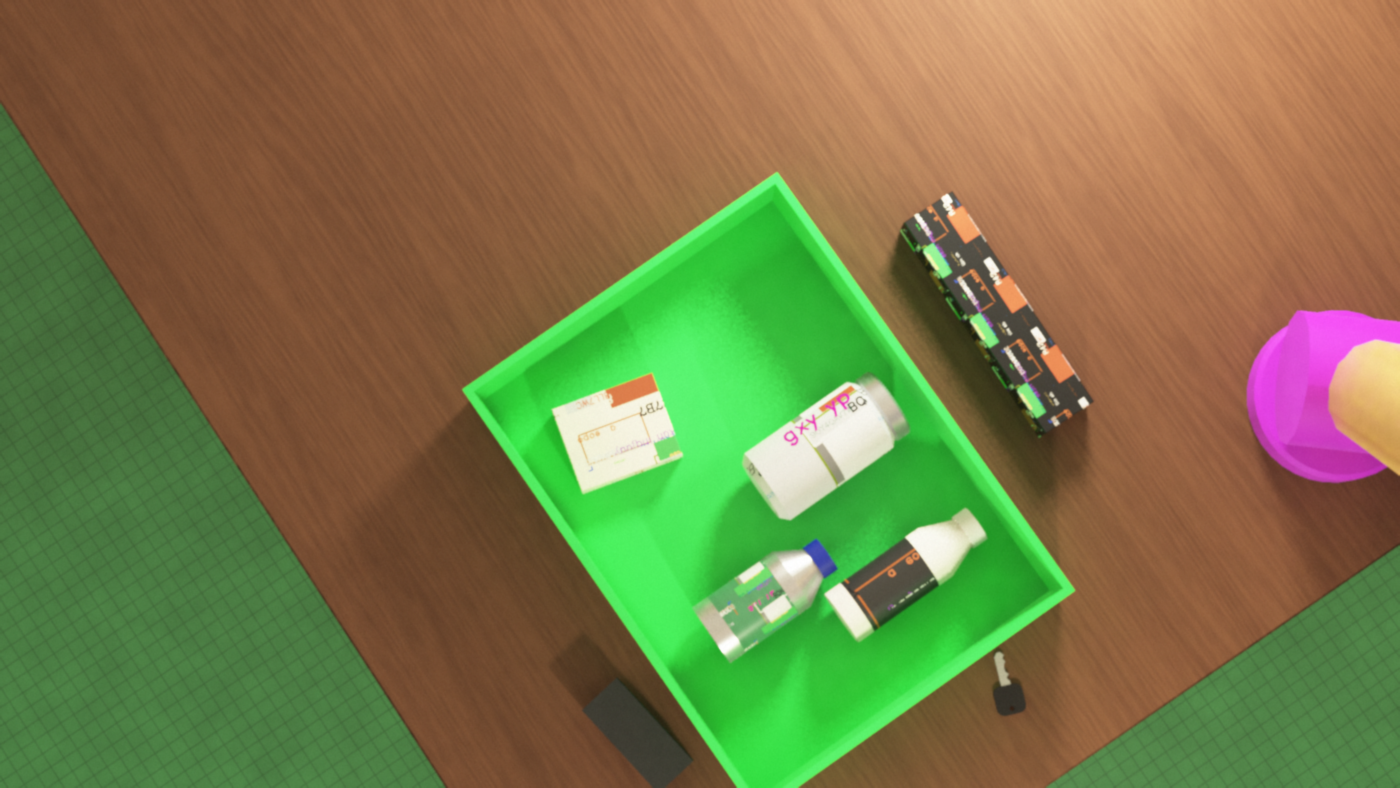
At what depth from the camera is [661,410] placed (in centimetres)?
190.0

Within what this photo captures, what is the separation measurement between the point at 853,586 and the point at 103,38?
2.497 ft

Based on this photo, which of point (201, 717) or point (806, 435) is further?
point (201, 717)

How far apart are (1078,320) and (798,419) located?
25.0 centimetres

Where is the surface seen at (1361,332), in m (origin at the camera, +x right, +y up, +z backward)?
(0.498, 0.046, -1.795)

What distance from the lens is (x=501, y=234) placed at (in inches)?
76.57

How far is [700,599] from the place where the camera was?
1.911m

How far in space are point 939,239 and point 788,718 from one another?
40.1cm

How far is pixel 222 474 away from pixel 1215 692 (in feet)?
3.948

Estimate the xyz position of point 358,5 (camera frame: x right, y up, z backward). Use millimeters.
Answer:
(-282, 320, -1964)

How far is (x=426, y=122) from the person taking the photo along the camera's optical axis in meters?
1.954

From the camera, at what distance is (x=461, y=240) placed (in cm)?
194.4

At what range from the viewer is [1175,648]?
75.22 inches

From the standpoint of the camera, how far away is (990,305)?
1901mm

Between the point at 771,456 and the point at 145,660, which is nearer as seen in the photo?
the point at 771,456

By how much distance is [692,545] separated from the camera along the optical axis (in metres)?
1.916

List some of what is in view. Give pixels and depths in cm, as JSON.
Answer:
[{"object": "jar", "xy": [825, 445], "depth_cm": 186.0}, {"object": "key", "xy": [1007, 691], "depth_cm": 190.4}]
